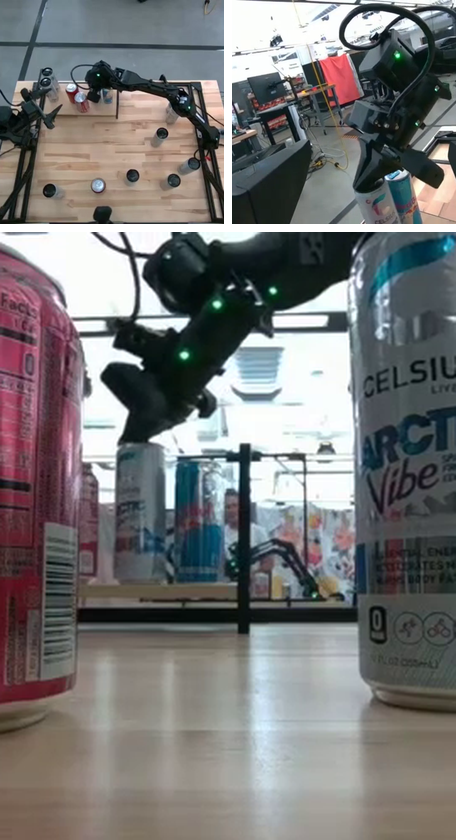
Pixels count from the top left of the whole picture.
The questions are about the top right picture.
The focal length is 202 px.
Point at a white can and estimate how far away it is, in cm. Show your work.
Position in the image: (372, 202)
Endpoints: (361, 212), (393, 200)
Size in the image = sqrt((393 - 361)**2 + (212 - 200)**2) = 34 px
Physical size ~ 5.7 cm
Depth = focal length * physical size / size in the image = 202 * 5.7 / 34 = 33.9 cm
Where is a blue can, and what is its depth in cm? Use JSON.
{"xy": [405, 196], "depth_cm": 35.8}
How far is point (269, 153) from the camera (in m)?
2.337
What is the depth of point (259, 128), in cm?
335.1
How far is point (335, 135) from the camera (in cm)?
406.3
